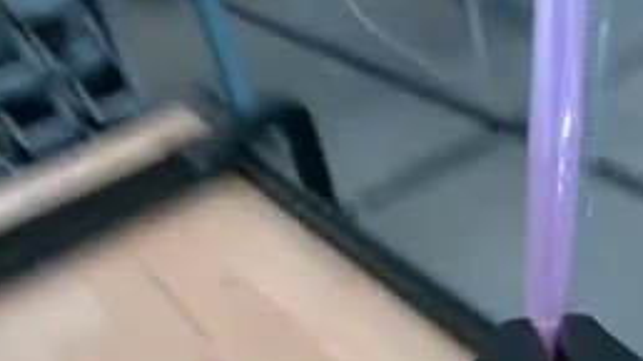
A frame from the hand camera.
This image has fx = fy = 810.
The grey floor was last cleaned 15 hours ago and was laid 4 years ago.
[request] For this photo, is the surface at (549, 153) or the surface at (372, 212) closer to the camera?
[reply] surface at (549, 153)
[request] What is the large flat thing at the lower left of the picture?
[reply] It looks like a light wood-coloured tabletop with dark edging.
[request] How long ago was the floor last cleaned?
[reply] 15 hours ago
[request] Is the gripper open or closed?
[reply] Closed around something
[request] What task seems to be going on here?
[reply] The gripper seems to be holding and moving a shiny, light purple stick-like object.
